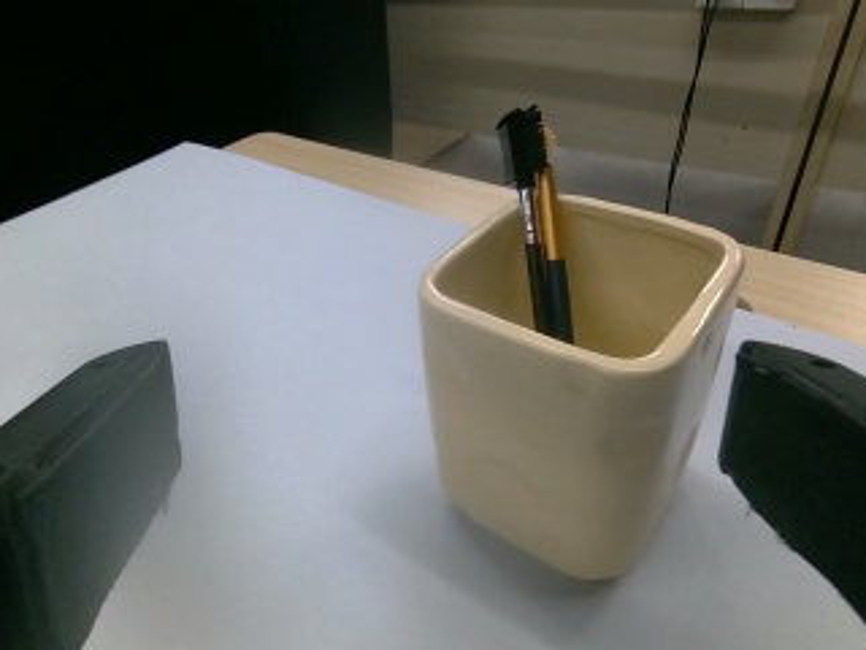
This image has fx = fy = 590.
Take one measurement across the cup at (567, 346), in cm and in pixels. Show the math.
Physical span ≈ 13.0 cm
Edges: (481, 526), (634, 209)
Span in pixels = √((634 − 481)² + (526 − 209)²) = 352 px
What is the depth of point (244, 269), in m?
0.417
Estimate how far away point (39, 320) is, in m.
0.396
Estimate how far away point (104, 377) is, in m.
0.078
